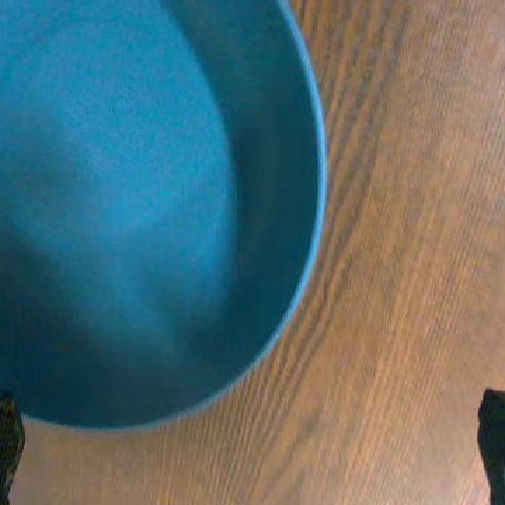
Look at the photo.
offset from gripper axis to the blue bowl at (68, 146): 8 cm to the left and 3 cm up
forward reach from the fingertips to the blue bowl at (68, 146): 13 cm
